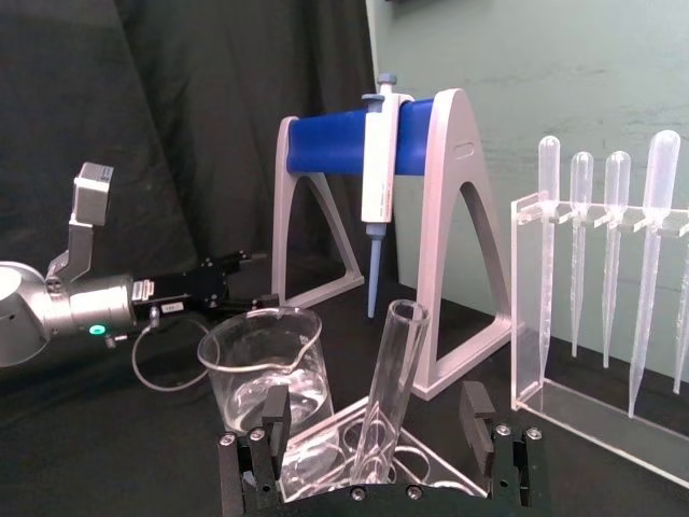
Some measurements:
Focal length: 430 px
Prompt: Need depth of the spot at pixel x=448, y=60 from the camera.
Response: 82.8 cm.

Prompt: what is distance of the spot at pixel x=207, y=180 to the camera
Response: 89.4 cm.

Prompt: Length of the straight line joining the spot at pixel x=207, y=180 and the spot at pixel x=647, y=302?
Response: 80.6 cm.

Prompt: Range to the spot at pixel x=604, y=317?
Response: 31.8 cm.

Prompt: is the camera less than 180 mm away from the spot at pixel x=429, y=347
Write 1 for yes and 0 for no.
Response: 0

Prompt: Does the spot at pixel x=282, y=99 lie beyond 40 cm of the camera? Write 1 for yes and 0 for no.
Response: 1

